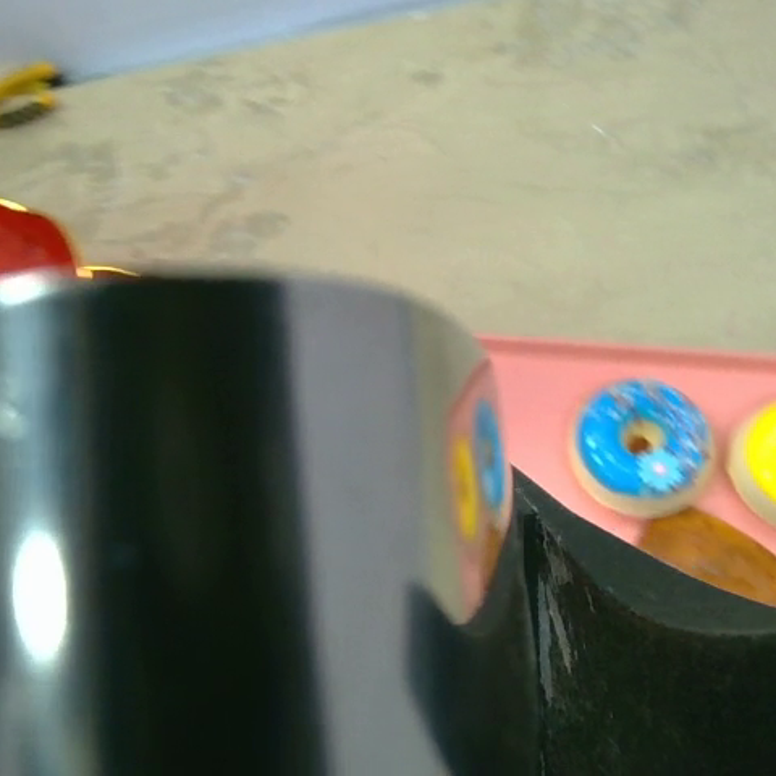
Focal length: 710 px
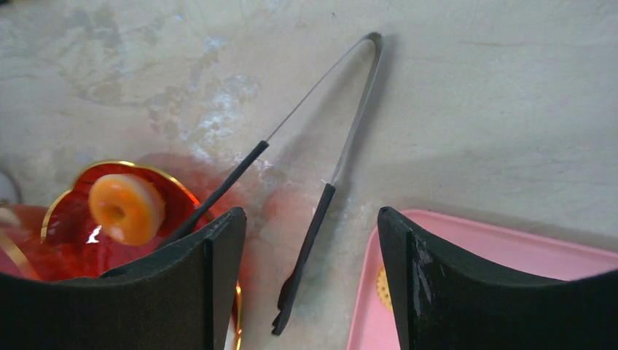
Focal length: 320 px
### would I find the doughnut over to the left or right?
left

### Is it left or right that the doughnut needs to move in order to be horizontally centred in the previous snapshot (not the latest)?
left

